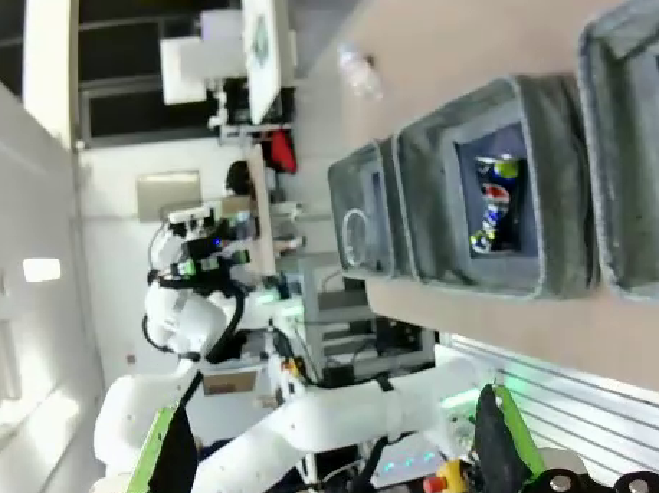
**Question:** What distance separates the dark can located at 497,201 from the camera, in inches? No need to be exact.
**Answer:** about 22 inches

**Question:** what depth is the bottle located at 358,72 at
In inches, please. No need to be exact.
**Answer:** about 37 inches

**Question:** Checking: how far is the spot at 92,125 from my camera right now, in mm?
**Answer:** about 5377 millimeters

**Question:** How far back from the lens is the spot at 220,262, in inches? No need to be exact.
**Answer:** about 39 inches

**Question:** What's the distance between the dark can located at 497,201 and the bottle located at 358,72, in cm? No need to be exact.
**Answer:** about 49 centimeters

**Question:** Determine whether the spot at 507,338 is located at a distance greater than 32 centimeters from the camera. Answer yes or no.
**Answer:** yes

